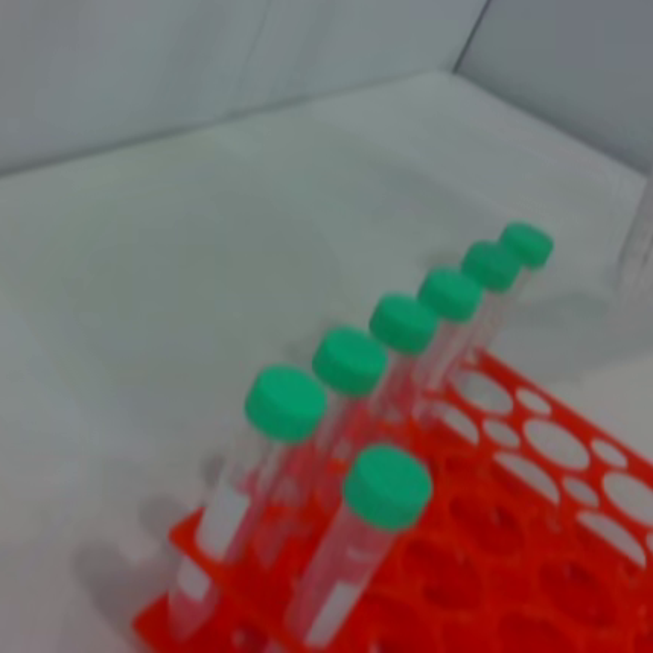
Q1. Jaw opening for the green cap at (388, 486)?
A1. Maybe 2.0 cm.

